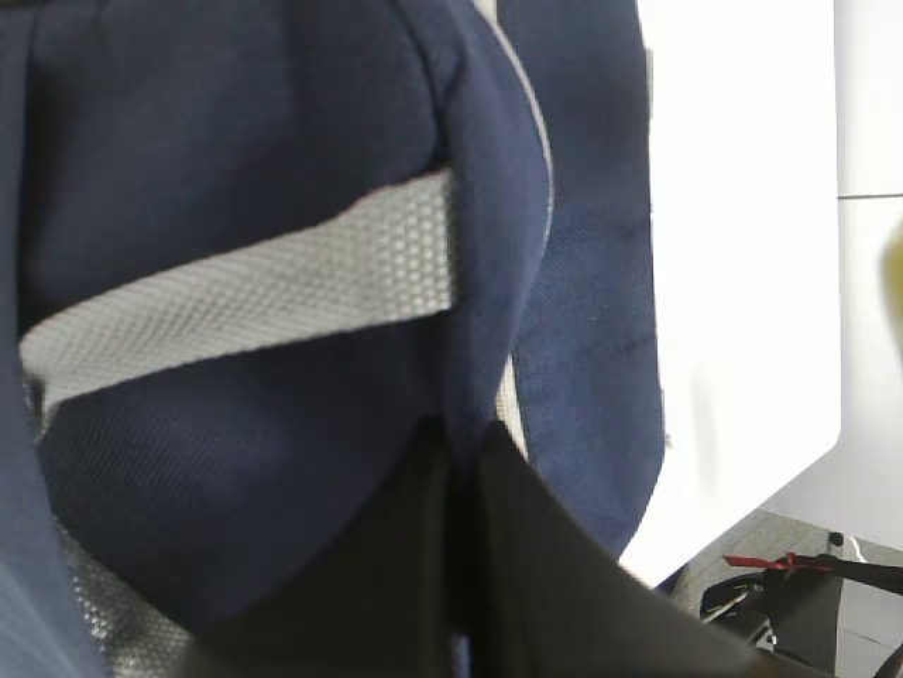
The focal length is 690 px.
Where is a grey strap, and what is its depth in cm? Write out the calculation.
Pixel: (253, 302)
Endpoints: (27, 370), (450, 238)
Apparent span = sqrt((450 - 27)^2 + (370 - 238)^2) = 443 px
True span: about 7.3 cm
Depth = focal length * true span / apparent span = 690 * 7.3 / 443 = 11.4 cm
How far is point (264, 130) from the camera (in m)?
0.119
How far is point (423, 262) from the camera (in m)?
0.106
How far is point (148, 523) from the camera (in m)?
0.134
